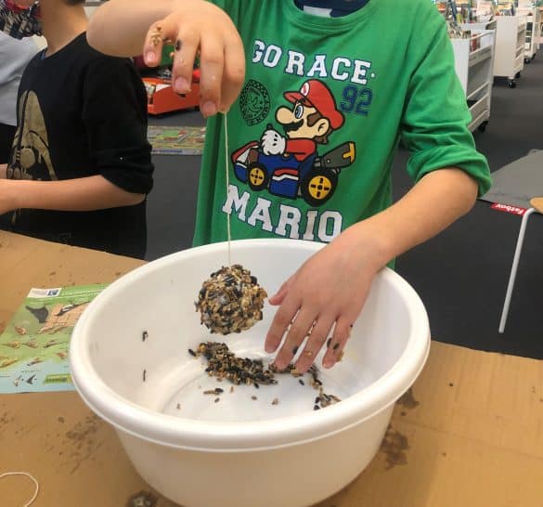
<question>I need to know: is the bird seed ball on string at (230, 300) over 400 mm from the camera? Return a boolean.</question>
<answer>true</answer>
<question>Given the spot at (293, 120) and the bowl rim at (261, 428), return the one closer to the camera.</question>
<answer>the bowl rim at (261, 428)</answer>
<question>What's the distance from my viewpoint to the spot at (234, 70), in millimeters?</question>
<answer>770 mm</answer>
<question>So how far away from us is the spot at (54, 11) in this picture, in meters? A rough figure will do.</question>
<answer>1.32 m</answer>
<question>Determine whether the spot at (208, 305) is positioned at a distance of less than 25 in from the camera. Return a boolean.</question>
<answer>false</answer>
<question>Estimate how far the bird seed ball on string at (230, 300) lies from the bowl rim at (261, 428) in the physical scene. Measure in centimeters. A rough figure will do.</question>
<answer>23 cm</answer>
